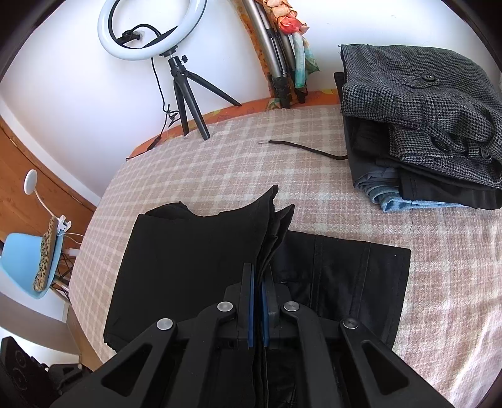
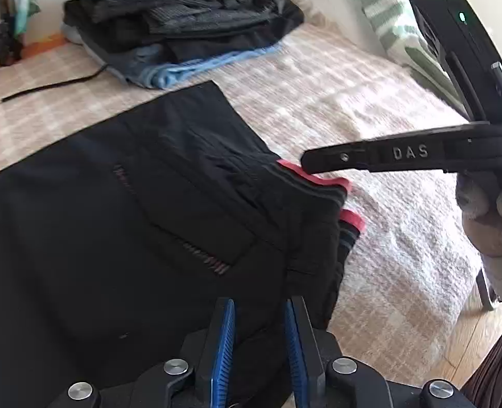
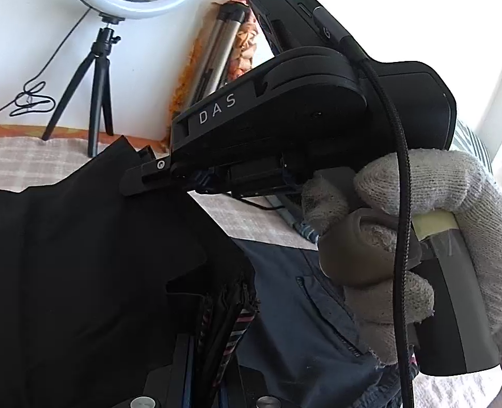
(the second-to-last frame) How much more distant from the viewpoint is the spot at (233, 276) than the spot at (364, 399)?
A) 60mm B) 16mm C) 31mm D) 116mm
D) 116mm
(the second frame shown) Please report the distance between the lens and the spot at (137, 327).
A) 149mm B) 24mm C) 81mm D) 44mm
A) 149mm
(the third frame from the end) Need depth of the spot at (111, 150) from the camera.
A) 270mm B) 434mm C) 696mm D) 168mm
C) 696mm
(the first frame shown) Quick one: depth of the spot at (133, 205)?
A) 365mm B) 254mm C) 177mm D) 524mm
A) 365mm
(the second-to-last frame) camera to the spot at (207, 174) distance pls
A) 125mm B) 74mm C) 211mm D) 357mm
C) 211mm
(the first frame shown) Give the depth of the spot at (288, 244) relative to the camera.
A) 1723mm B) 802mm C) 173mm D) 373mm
C) 173mm
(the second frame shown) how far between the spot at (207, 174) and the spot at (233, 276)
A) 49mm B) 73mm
B) 73mm
